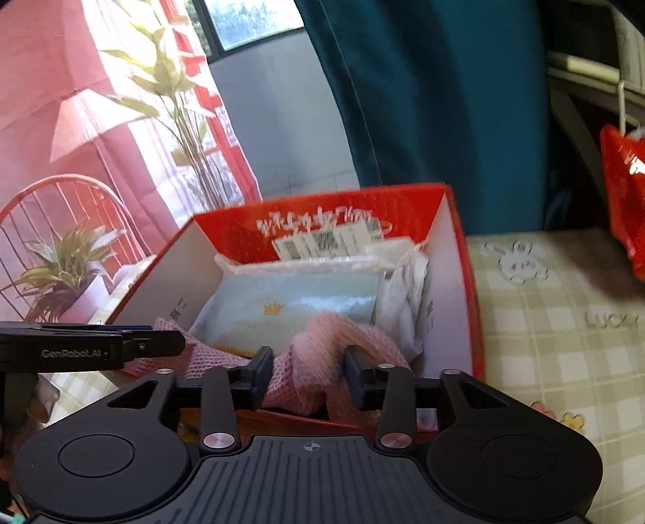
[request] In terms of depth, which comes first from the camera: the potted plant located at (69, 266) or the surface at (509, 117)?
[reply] Pretty sure it's the surface at (509, 117).
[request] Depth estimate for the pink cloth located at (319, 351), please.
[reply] I'd say 12.9 centimetres.
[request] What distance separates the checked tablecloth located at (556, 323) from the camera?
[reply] It's 24.3 centimetres away.
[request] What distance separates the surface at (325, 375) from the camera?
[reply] Approximately 12.5 centimetres.
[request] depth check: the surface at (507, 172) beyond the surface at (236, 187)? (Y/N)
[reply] N
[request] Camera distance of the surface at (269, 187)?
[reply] Its depth is about 204.4 centimetres.
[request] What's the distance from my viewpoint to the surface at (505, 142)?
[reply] That's 28.2 centimetres.
